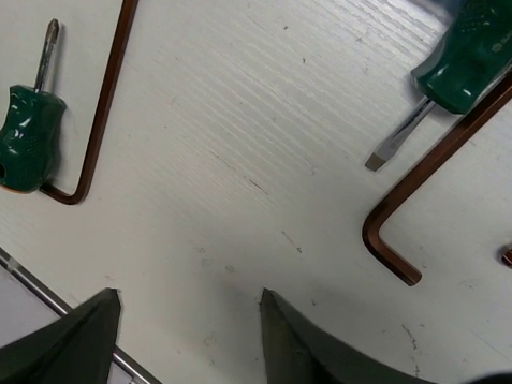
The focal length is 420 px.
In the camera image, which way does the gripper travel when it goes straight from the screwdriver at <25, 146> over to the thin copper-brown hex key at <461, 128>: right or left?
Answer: right
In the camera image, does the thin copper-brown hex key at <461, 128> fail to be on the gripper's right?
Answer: no
